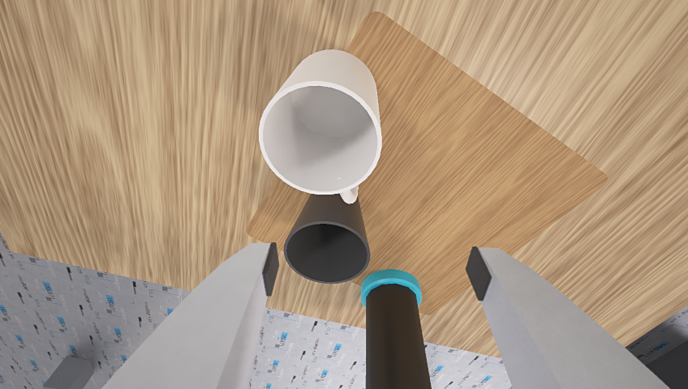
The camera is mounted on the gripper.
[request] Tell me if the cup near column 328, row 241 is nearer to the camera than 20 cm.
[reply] No.
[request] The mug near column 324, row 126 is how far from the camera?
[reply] Around 33.6 cm.
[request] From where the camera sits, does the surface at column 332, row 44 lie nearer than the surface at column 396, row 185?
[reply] Yes.
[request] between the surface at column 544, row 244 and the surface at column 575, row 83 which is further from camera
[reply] The surface at column 544, row 244.
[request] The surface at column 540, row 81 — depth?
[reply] Around 30.3 cm.
